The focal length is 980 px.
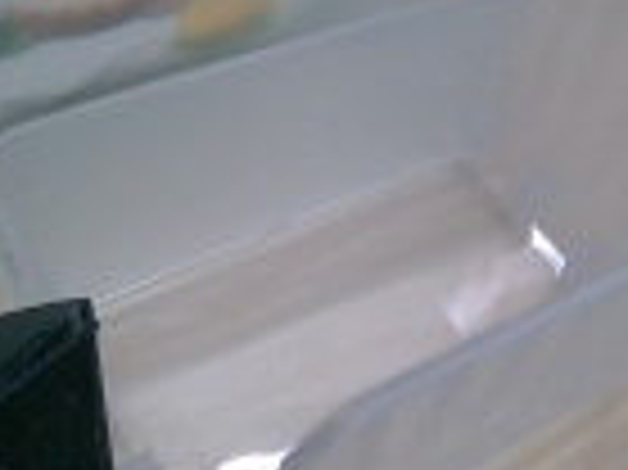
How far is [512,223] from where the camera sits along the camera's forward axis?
0.273 metres

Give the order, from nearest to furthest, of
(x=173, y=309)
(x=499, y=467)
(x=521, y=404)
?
(x=521, y=404), (x=499, y=467), (x=173, y=309)

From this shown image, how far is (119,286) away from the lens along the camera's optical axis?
0.252 m

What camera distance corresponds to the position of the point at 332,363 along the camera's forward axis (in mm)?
244

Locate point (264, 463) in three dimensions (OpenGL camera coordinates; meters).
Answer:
(-0.011, -0.052, -0.227)

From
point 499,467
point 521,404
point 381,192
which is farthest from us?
point 381,192

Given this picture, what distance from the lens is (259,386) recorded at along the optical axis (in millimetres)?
239

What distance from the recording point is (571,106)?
0.789 ft

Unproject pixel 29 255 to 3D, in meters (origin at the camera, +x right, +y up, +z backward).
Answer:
(-0.061, -0.005, -0.231)

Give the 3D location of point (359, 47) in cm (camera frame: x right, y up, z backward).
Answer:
(1.1, 4.2, -23.0)

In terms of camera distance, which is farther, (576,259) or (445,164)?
(445,164)

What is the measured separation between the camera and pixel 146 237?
245 millimetres

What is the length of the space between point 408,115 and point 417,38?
0.026 meters

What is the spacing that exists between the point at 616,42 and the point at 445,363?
4.40 inches

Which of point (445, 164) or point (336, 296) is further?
point (445, 164)

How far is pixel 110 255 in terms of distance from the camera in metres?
0.244

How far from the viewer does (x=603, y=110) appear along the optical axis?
231mm

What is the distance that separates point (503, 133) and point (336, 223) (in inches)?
2.05

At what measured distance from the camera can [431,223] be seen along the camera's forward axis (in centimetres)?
27.2

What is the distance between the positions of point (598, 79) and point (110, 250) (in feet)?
0.399

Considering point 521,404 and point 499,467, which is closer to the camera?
point 521,404

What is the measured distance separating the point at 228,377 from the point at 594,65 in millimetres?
114

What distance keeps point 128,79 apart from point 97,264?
0.168 feet
